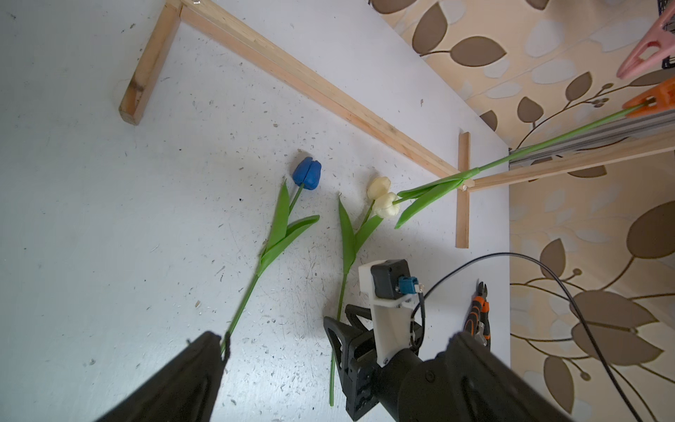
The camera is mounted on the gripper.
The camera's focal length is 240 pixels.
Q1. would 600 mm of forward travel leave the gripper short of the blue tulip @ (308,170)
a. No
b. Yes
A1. a

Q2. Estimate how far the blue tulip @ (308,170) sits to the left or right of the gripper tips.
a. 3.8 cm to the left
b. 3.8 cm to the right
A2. a

